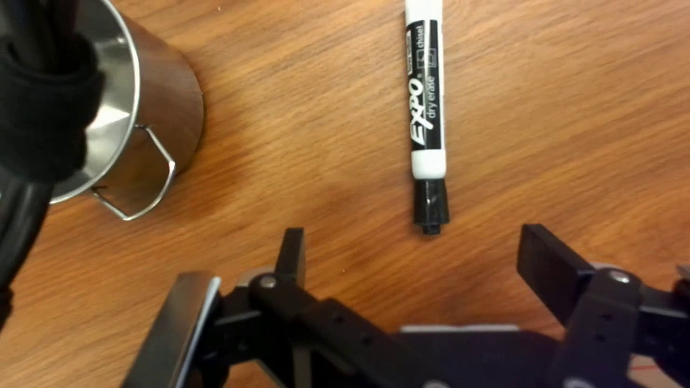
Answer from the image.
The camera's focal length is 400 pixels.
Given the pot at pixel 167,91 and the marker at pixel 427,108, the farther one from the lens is the marker.
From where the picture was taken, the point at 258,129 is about 22.2cm away.
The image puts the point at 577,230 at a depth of 21.2cm.
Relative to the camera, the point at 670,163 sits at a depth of 20.7cm.
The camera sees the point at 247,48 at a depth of 22.2cm.
